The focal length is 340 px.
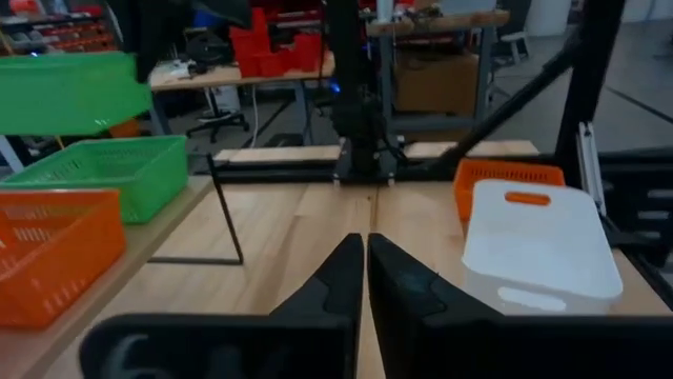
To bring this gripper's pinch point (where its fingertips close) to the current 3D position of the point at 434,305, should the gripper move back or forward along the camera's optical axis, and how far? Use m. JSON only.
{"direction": "back", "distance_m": 0.047}

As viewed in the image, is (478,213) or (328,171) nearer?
(478,213)

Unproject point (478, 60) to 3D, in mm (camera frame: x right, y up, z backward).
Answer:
(909, 859, -2195)

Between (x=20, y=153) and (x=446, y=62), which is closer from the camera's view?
(x=446, y=62)

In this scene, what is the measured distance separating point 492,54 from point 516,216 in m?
2.100

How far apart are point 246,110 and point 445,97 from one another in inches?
98.18

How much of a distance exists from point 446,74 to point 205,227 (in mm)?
2089

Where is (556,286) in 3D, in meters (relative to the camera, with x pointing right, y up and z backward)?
(0.206, -0.089, -0.320)

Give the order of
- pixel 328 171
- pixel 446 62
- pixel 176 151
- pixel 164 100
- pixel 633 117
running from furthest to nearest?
pixel 164 100, pixel 633 117, pixel 446 62, pixel 328 171, pixel 176 151

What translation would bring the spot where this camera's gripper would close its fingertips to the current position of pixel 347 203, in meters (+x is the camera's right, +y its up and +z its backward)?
(0.006, 0.000, -0.517)

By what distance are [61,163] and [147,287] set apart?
0.198 meters

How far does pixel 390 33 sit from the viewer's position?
6.793ft

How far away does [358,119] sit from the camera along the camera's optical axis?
23.62 inches

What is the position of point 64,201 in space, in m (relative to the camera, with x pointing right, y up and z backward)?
(-0.245, -0.008, -0.301)

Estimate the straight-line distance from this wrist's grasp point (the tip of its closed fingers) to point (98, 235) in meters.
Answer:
0.262

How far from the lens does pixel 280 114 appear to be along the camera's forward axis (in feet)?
12.505

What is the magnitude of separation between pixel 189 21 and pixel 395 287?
1.127 feet

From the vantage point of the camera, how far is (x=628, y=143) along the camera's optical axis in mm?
2575

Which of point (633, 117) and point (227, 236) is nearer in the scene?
point (227, 236)

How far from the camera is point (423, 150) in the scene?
79.7cm

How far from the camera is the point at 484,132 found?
0.616 m

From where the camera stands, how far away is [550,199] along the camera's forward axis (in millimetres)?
447

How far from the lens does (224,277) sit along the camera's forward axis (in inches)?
19.08

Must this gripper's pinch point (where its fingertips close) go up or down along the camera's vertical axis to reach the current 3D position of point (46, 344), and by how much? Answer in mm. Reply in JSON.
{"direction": "down", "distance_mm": 83}

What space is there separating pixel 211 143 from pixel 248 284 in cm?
327.7

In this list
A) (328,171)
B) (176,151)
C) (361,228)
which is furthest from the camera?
(328,171)

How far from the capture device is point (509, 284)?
32.7cm
